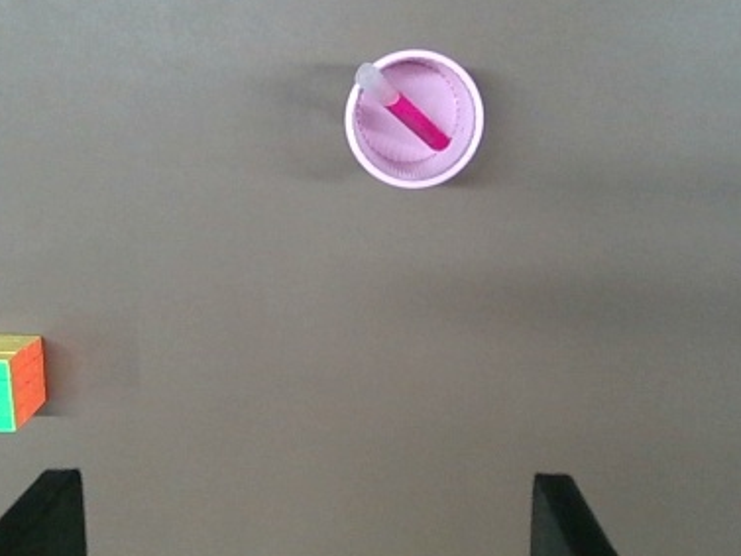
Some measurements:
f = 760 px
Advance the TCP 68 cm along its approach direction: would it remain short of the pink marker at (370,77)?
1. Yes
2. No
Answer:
2. No
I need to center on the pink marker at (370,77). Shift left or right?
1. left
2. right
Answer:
2. right
